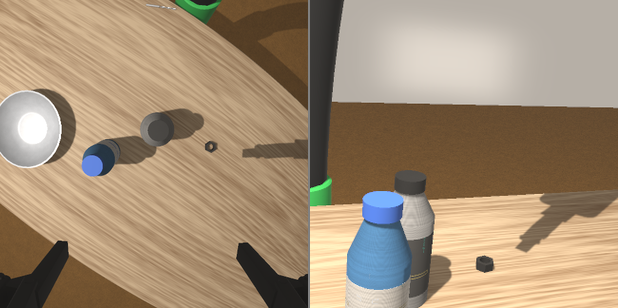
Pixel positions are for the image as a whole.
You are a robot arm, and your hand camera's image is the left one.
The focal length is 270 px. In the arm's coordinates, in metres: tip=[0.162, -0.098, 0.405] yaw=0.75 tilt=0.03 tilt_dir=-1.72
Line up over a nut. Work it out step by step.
Nut: pixel (206, 147)
Spot straight below the gripper: (149, 159)
Offset right in the image ≈ 0.109 m
Offset up in the image ≈ 0.028 m
Image right, in the arm's axes = (cos(yaw), sin(yaw)) = (cos(0.75), sin(0.75)) = (0.732, 0.682)
Image up, in the arm's axes = (-sin(yaw), cos(yaw)) = (-0.682, 0.732)
Move = offset right · image right + offset up · image up = 0.109 · (0.732, 0.682) + 0.028 · (-0.682, 0.732) = (0.061, 0.095) m
Target = tip + move = (0.162, -0.098) + (0.061, 0.095) = (0.223, -0.003) m
Length of the move = √(0.061² + 0.095²) = 0.113 m
Already lined up (within 0.02 m)? 0.113 ≥ 0.02, so no
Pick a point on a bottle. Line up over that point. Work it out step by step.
Bottle: pixel (156, 129)
Spot straight below the gripper: (149, 159)
Offset right in the image ≈ 0.008 m
Offset up in the image ≈ 0.065 m
Image right, in the arm's axes = (cos(yaw), sin(yaw)) = (cos(0.75), sin(0.75)) = (0.732, 0.682)
Image up, in the arm's axes = (-sin(yaw), cos(yaw)) = (-0.682, 0.732)
Move = offset right · image right + offset up · image up = 0.008 · (0.732, 0.682) + 0.065 · (-0.682, 0.732) = (-0.038, 0.053) m
Target = tip + move = (0.162, -0.098) + (-0.038, 0.053) = (0.124, -0.045) m
Length of the move = √((-0.038)² + 0.053²) = 0.065 m
Already lined up (within 0.02 m)? 0.065 ≥ 0.02, so no
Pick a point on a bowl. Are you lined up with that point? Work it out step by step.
Bowl: pixel (26, 129)
Spot straight below the gripper: (149, 159)
Offset right in the image ≈ -0.248 m
Offset up in the image ≈ 0.056 m
Image right, in the arm's axes = (cos(yaw), sin(yaw)) = (cos(0.75), sin(0.75)) = (0.732, 0.682)
Image up, in the arm's axes = (-sin(yaw), cos(yaw)) = (-0.682, 0.732)
Move = offset right · image right + offset up · image up = -0.248 · (0.732, 0.682) + 0.056 · (-0.682, 0.732) = (-0.220, -0.128) m
Target = tip + move = (0.162, -0.098) + (-0.220, -0.128) = (-0.058, -0.226) m
Length of the move = √((-0.220)² + (-0.128)²) = 0.255 m
Lined up (within 0.02 m)? 0.255 ≥ 0.02, so no
